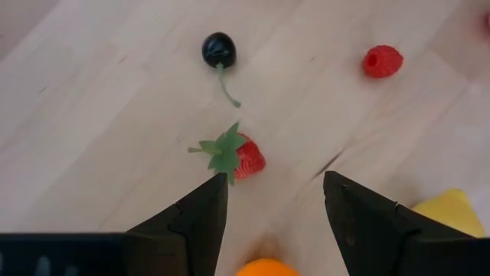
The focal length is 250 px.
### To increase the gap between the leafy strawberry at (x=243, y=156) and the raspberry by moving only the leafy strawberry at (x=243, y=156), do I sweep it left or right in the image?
left

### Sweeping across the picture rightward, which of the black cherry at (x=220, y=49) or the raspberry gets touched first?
the black cherry

